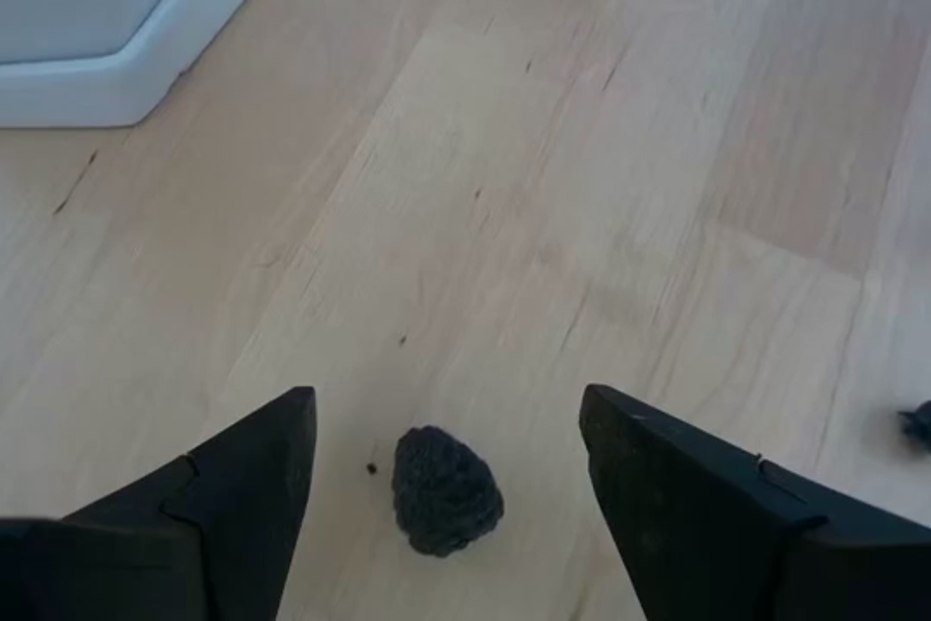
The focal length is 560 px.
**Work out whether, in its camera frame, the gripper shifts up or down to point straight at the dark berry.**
down

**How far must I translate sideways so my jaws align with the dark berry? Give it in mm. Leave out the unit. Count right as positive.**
4

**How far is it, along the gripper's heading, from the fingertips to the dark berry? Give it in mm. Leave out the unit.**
6

